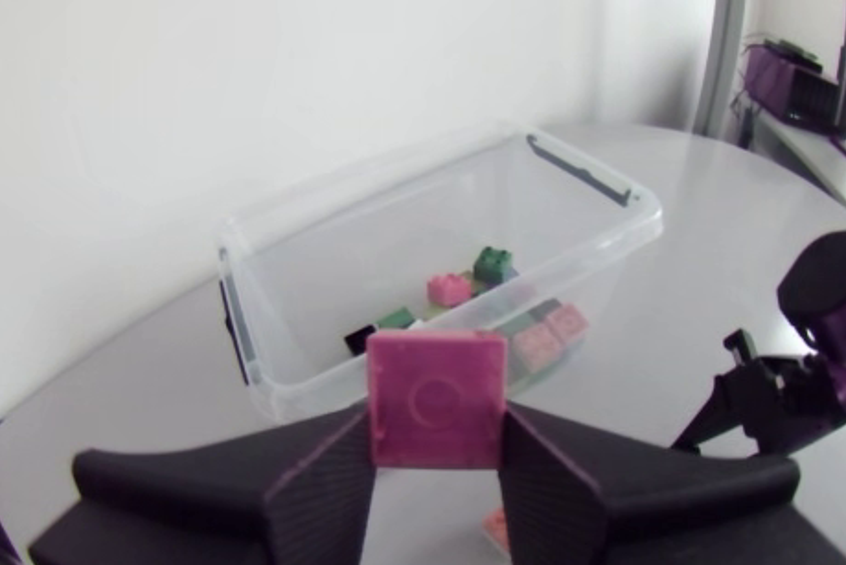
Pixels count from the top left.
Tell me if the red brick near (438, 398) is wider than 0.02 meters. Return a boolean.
True
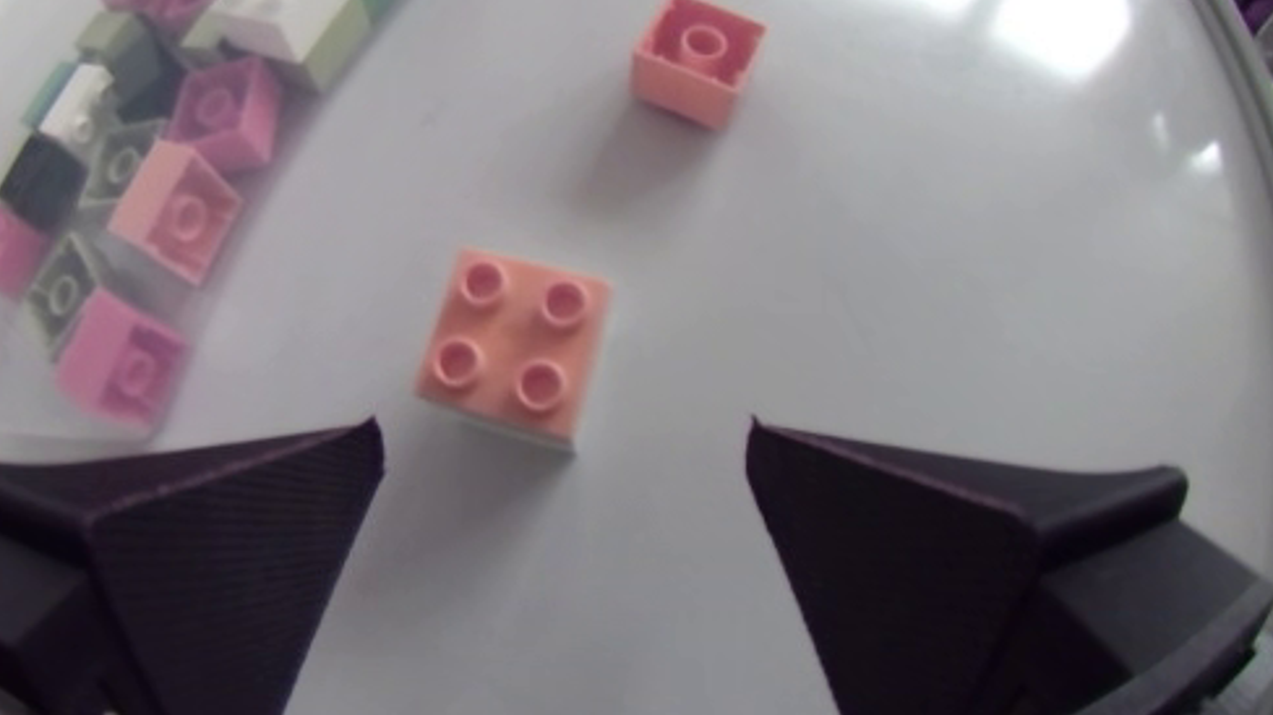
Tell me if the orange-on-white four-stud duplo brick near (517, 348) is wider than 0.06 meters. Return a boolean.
False
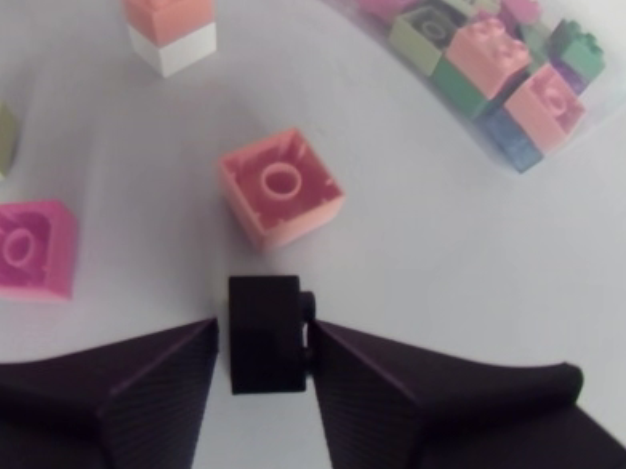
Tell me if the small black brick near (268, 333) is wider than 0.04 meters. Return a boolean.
False
